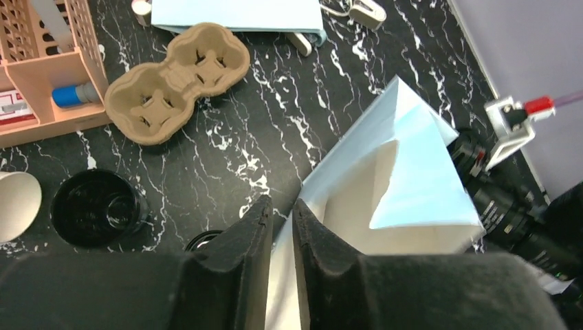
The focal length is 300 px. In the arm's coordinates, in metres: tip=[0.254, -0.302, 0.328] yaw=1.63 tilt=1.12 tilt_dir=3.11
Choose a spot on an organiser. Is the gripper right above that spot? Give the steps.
Organiser: pixel (39, 70)
Going straight down, the gripper lands at: (246, 227)
Error right in the picture ≈ -0.271 m
Error up in the picture ≈ 0.188 m
Picture right, in the arm's axes = (cos(yaw), sin(yaw)) = (cos(1.63), sin(1.63)) = (-0.059, 0.998)
Picture up, in the arm's axes = (-sin(yaw), cos(yaw)) = (-0.998, -0.059)
Move = error right · picture right + error up · picture up = -0.271 · (-0.059, 0.998) + 0.188 · (-0.998, -0.059) = (-0.172, -0.282) m
New position = tip + move = (0.254, -0.302) + (-0.172, -0.282) = (0.082, -0.584) m
Distance to move = √((-0.172)² + (-0.282)²) = 0.330 m
Lined up (within 0.02 m)? 0.330 ≥ 0.02, so no
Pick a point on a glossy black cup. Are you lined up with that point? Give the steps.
Glossy black cup: pixel (100, 210)
Going straight down, the gripper lands at: (246, 227)
Error right in the picture ≈ -0.198 m
Error up in the picture ≈ 0.020 m
Picture right, in the arm's axes = (cos(yaw), sin(yaw)) = (cos(1.63), sin(1.63)) = (-0.059, 0.998)
Picture up, in the arm's axes = (-sin(yaw), cos(yaw)) = (-0.998, -0.059)
Move = error right · picture right + error up · picture up = -0.198 · (-0.059, 0.998) + 0.020 · (-0.998, -0.059) = (-0.008, -0.199) m
New position = tip + move = (0.254, -0.302) + (-0.008, -0.199) = (0.246, -0.501) m
Distance to move = √((-0.008)² + (-0.199)²) = 0.199 m
Lined up (within 0.02 m)? 0.199 ≥ 0.02, so no
